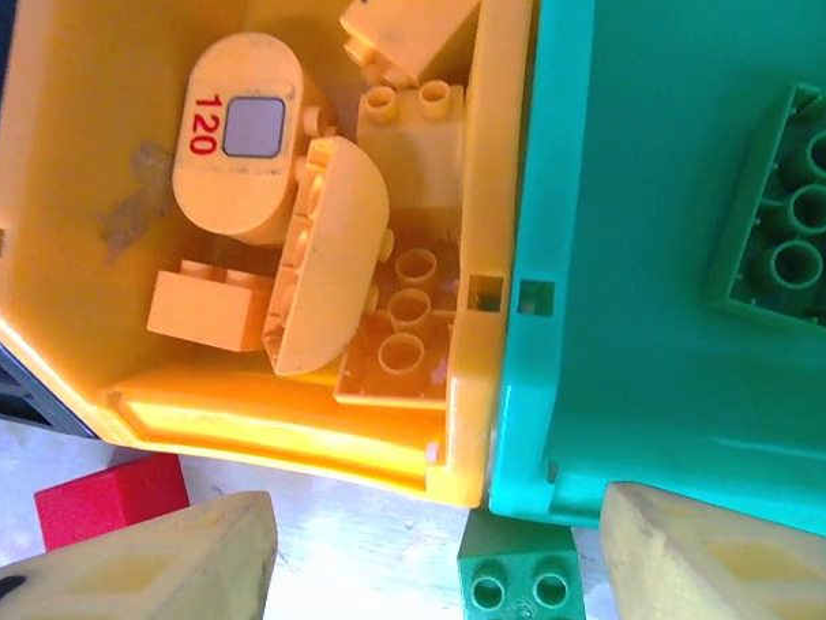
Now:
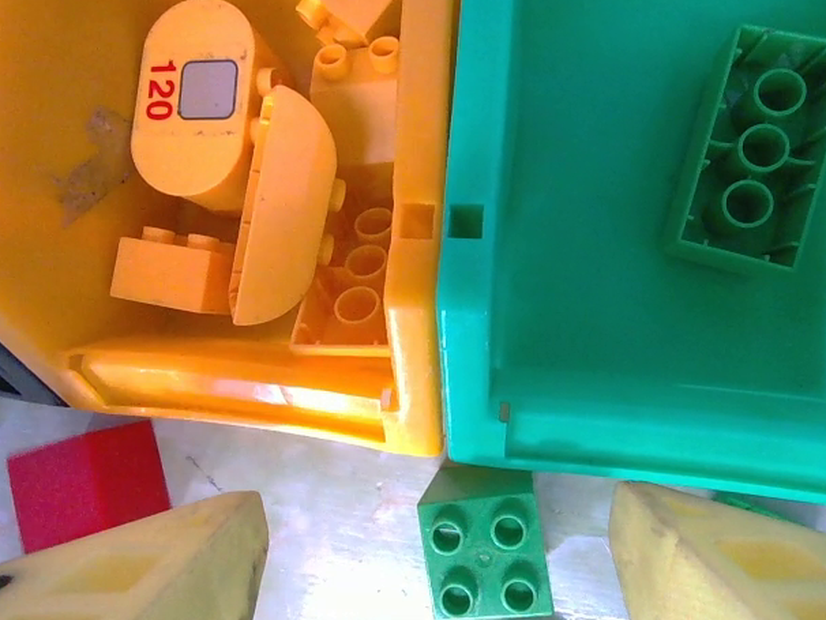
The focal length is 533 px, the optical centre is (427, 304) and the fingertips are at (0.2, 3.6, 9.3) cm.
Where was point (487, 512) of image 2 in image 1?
[529, 569]
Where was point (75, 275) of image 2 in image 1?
[114, 311]
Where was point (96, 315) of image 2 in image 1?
[131, 349]
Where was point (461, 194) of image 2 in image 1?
[532, 268]
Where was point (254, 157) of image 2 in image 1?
[298, 198]
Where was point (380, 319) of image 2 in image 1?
[425, 371]
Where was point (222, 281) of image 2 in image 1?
[260, 319]
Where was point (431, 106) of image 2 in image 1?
[503, 175]
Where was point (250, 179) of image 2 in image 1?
[293, 219]
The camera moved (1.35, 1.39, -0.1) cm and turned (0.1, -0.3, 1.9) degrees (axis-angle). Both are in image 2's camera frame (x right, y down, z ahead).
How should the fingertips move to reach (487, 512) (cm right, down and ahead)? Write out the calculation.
Match in image 1: (529, 569)
Lens distortion: small
Without the rotation = (529, 569) rotated by (-0.1, 0.3, -1.9) degrees = (541, 567)
Parallax in y = 567 - 512 = 55 px
Pixels from centre = 567 - 304 = 263 px
Depth = (focal length · move down - pixels from centre · move ahead) / parallax = (533 · 1.39 - 263 · (-0.1)) / 55 = (740.87 - (-26.3)) / 55 = 767.17 / 55 = 13.9 cm
Right of the camera = (x - centre x) · depth / focal length = (487 - 427) · 13.9 / 533 = 1.6 cm
Down from the camera = (y - centre y) · depth / focal length = (512 - 304) · 13.9 / 533 = 5.4 cm
From the fingertips = (right, down, depth) - fingertips = (1.6, 5.4, 13.9) - (0.2, 3.6, 9.3) = (1.4, 1.8, 4.6) cm
Would closing now pinch that exact spot? no
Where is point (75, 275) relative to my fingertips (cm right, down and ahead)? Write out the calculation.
Match in image 1: (114, 311)
Lens distortion: small
Without the rotation = (114, 311) rotated by (-0.1, 0.3, -1.9) degrees = (118, 322)
Parallax in y = 322 - 275 = 47 px
Pixels from centre = 322 - 304 = 18 px
Depth = (focal length · move down - pixels from centre · move ahead) / parallax = (533 · 1.39 - 18 · (-0.1)) / 47 = (740.87 - (-1.8)) / 47 = 742.67 / 47 = 15.8 cm
Right of the camera ≈ -10.6 cm
Down from the camera ≈ -0.9 cm
From the fingertips = (right, down, depth) - fingertips = (-10.6, -0.9, 15.8) - (0.2, 3.6, 9.3) = (-10.8, -4.5, 6.5) cm
Would closing now pinch that exact spot? no
